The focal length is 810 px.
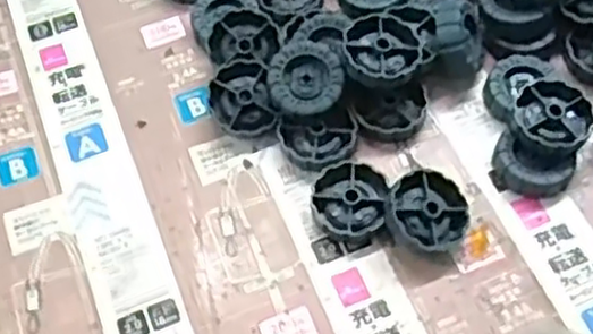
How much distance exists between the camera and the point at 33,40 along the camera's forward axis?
0.461 meters

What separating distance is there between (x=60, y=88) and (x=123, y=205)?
0.084 meters

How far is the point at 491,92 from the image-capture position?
415 mm

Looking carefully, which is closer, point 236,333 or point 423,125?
point 236,333

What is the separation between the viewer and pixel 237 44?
431 mm

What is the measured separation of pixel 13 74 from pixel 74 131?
0.177 ft

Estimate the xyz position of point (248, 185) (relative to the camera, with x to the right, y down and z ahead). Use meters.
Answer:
(-0.024, 0.009, 0.407)

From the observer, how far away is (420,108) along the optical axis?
416 millimetres

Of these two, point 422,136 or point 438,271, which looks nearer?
point 438,271

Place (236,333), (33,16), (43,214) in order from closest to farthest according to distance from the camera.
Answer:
(236,333) < (43,214) < (33,16)

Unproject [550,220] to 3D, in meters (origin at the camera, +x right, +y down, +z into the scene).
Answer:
(0.123, 0.026, 0.389)

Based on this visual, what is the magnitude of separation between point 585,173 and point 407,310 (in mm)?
119

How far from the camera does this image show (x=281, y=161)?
0.412 m

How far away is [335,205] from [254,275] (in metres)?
0.051

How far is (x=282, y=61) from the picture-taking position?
405mm

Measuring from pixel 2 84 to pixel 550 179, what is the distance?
293 mm

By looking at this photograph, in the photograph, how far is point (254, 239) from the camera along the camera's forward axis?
0.391 m

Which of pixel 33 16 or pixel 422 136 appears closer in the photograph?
pixel 422 136

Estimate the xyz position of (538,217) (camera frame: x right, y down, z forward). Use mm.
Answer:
(117, 25, 389)

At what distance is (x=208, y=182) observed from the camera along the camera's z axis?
40.9cm

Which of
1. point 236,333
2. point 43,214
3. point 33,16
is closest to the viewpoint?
point 236,333

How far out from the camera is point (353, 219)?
38.6 cm

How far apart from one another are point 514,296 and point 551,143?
0.247 feet
